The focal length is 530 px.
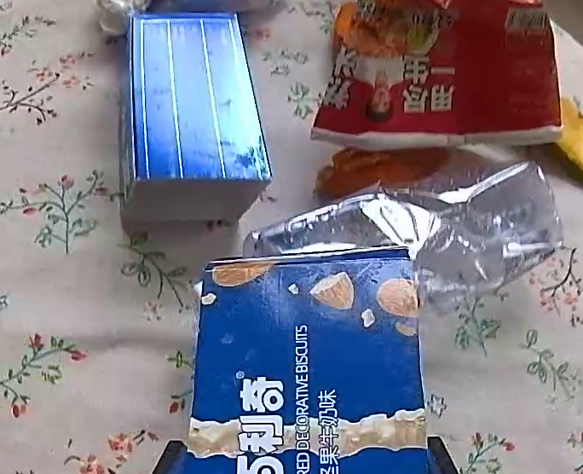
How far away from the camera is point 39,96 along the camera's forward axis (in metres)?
0.28

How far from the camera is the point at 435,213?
24.1cm

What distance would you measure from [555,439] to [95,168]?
0.934ft

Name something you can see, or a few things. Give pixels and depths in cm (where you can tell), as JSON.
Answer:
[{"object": "blue biscuit box", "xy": [308, 443], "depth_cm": 10.9}, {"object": "crushed clear bottle", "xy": [453, 230]}, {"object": "torn red noodle wrapper", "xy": [444, 68], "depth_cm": 26.9}]

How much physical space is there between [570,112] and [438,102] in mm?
160

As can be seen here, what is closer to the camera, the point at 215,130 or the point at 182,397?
the point at 182,397

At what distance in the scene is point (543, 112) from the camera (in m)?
0.28

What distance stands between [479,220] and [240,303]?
0.16 metres

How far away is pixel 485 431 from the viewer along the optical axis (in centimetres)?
23.7

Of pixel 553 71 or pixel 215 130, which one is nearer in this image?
pixel 215 130

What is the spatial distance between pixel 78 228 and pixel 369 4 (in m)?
0.18

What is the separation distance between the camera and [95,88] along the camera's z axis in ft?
0.94

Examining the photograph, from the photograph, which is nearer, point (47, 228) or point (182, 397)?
point (182, 397)

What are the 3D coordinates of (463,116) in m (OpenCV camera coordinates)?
(0.095, -0.070, 0.280)

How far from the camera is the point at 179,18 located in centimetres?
27.0

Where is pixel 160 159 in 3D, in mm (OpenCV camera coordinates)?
(-57, -35, 227)

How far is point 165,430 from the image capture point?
0.688ft

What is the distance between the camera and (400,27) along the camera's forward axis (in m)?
0.25
